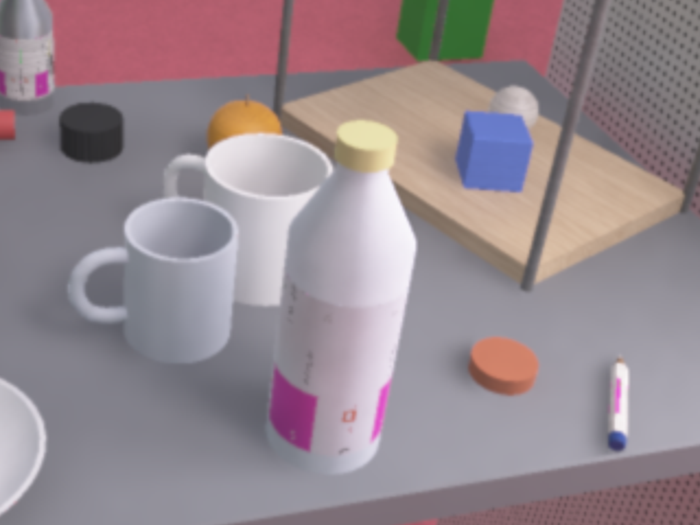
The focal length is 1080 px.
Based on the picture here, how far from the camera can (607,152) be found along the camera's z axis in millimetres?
961

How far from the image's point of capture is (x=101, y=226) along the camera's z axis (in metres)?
0.80

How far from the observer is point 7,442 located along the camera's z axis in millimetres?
601

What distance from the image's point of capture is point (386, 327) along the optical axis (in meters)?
0.58

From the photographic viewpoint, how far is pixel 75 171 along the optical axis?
2.821 feet

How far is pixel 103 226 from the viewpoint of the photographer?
31.60 inches

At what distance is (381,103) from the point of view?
38.82 inches

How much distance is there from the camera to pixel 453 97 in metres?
1.01

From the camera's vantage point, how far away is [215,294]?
2.201 ft
